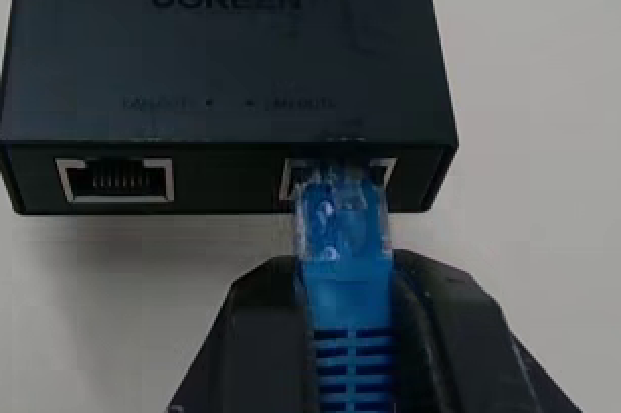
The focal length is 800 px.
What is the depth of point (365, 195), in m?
0.097
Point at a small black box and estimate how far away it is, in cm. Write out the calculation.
Location: (215, 37)
Opposite edges: (7, 46), (439, 46)
Apparent span = 439 - 7 = 432 px
Actual span ≈ 5.5 cm
Depth = focal length × actual span / apparent span = 800 × 5.5 / 432 = 10.2 cm
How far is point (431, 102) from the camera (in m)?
0.101
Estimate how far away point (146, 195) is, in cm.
10.2
